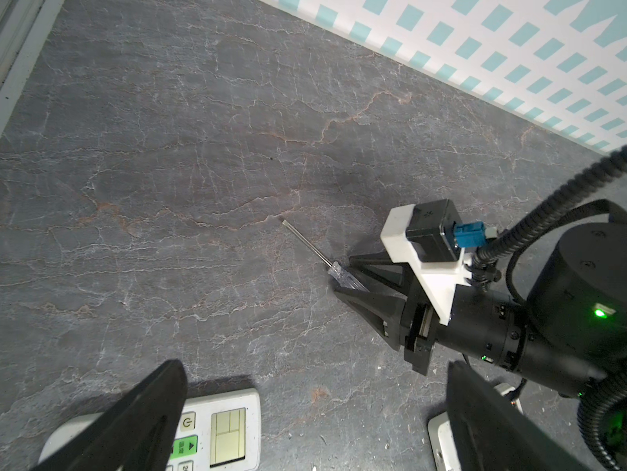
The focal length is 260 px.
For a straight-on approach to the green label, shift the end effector 95 mm to the left and 141 mm down.
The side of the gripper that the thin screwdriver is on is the right.
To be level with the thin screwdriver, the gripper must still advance 178 mm.
